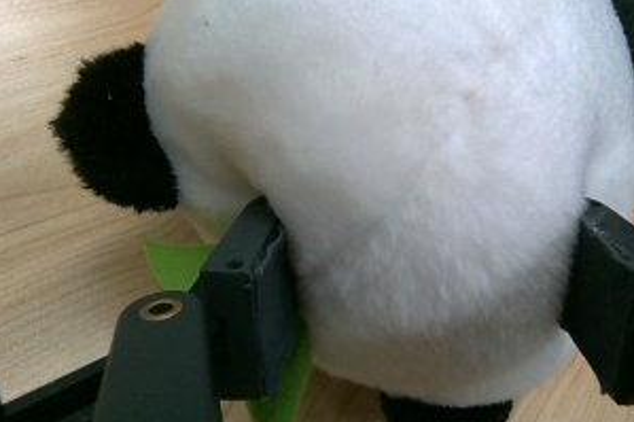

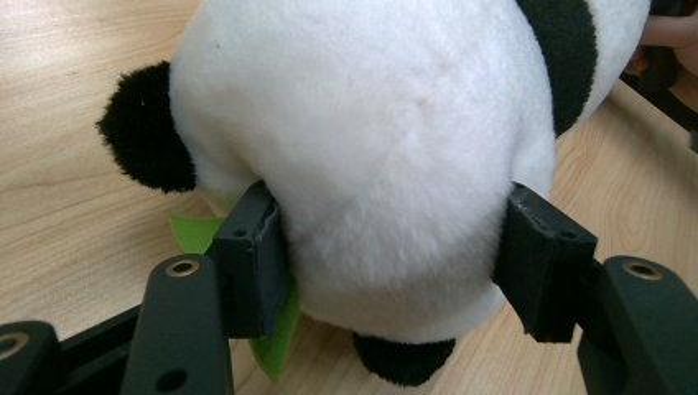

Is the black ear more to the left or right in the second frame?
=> left
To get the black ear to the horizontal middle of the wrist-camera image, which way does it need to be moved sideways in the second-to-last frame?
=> right
